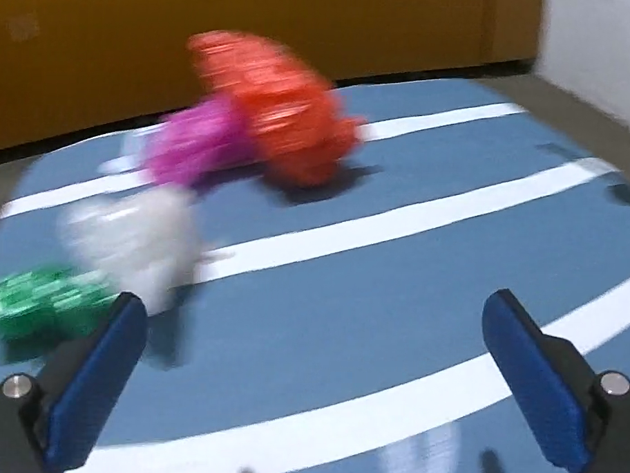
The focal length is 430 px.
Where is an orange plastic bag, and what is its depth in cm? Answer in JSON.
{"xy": [302, 134], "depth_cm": 29.3}
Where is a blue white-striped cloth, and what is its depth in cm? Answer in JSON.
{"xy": [317, 449], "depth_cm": 15.9}
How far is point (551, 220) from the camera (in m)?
0.274
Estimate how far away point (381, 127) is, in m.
0.404
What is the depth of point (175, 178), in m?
0.308
